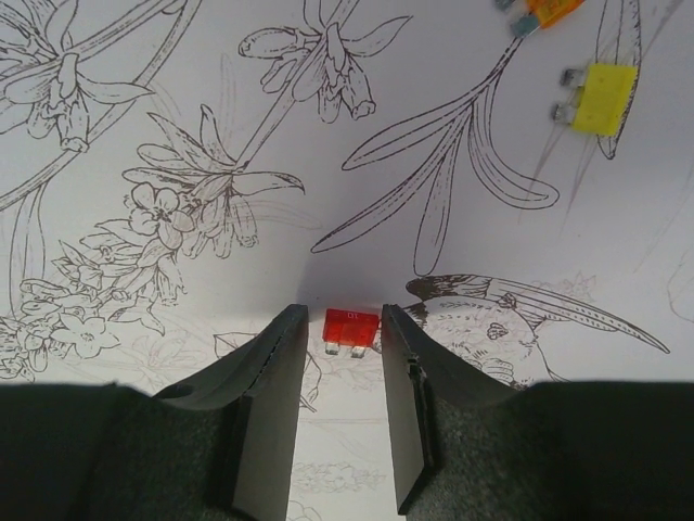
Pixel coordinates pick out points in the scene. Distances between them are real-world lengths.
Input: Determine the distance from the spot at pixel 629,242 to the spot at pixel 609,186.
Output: 2.3 cm
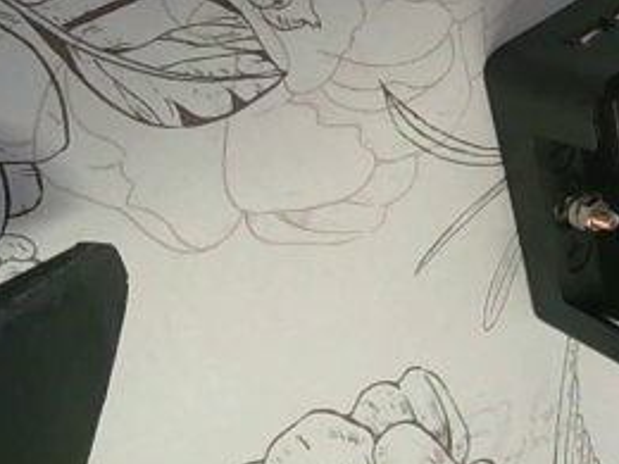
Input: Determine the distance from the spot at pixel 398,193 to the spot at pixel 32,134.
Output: 8.3 cm
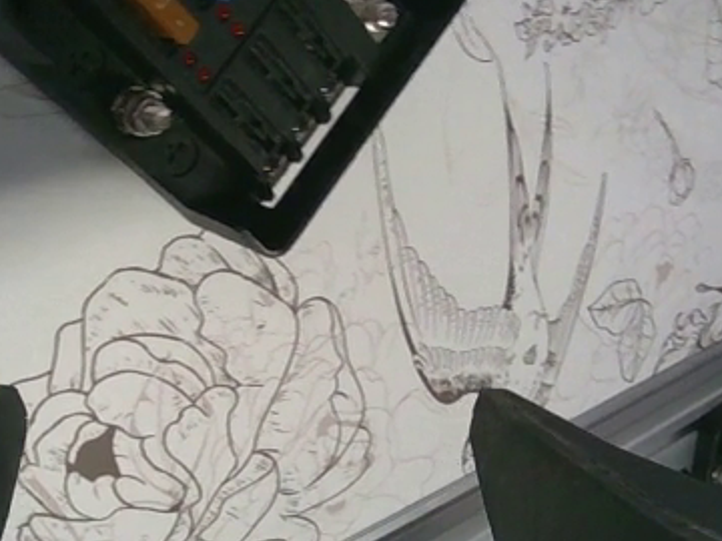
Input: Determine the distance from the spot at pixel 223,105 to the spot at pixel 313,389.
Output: 10.8 cm
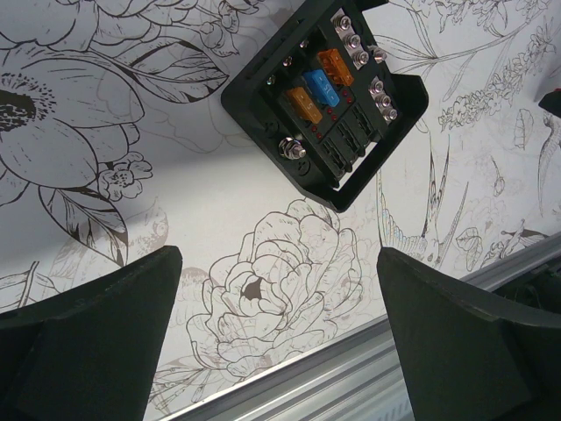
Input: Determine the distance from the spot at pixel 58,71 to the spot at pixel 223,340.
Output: 16.9 cm
